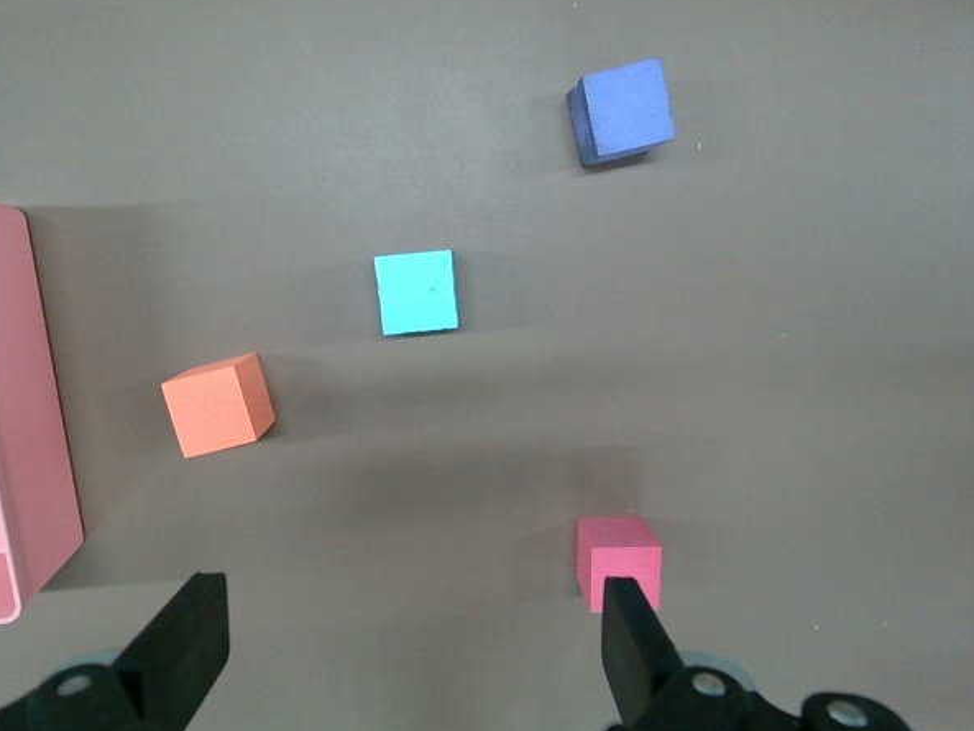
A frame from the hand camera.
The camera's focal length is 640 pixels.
For the orange block near [220, 408] to get to the free block near [620, 105], it must be dragged across the image to the right.
Toward the orange block near [220, 408], the free block near [620, 105] must move in the image in this vertical direction: down.
